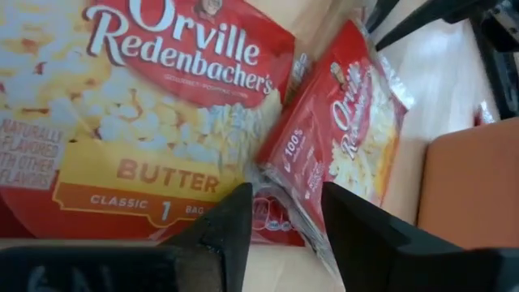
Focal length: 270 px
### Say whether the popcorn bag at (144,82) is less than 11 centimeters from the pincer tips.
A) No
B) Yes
B) Yes

